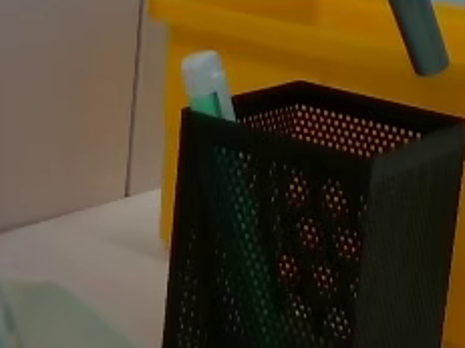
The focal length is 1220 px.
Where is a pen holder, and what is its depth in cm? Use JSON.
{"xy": [315, 218], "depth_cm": 37.8}
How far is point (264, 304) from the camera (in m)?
0.390
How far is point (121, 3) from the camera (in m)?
0.615
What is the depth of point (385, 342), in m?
0.397
